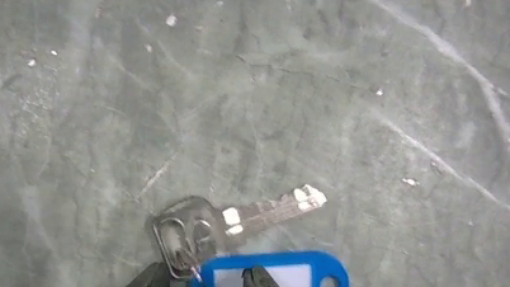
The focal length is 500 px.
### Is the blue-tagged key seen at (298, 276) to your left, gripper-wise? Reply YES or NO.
NO

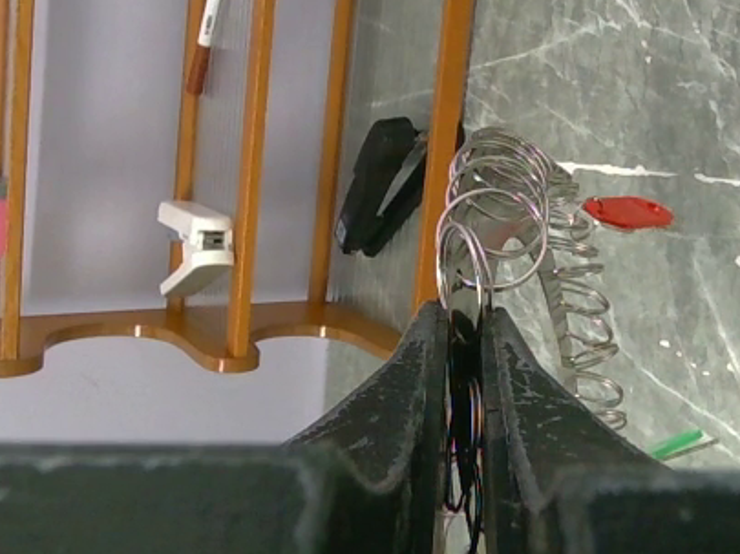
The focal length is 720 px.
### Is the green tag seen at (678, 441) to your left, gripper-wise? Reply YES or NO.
NO

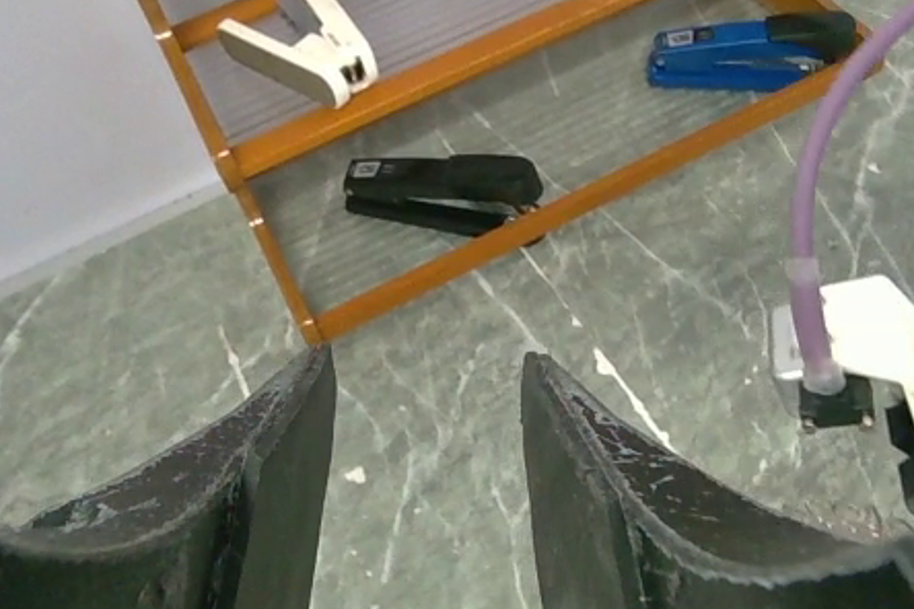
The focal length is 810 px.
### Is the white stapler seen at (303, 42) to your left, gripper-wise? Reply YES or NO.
YES

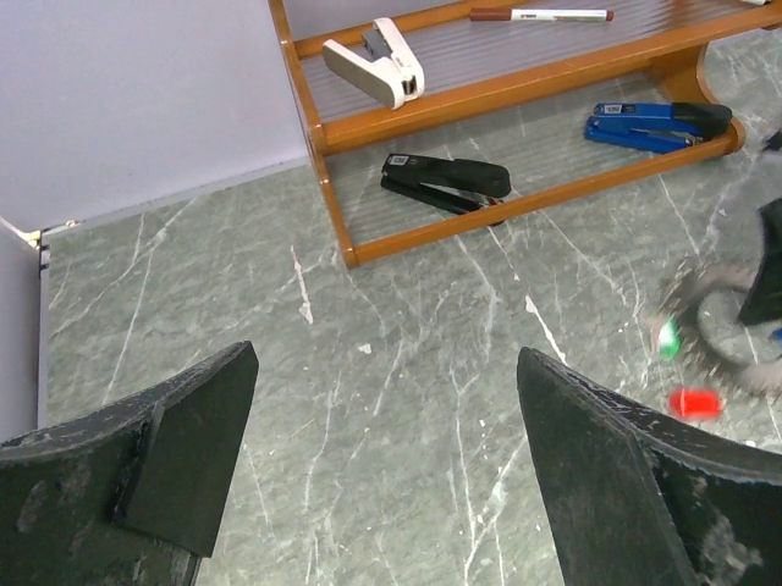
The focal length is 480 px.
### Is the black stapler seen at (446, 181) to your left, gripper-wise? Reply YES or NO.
NO

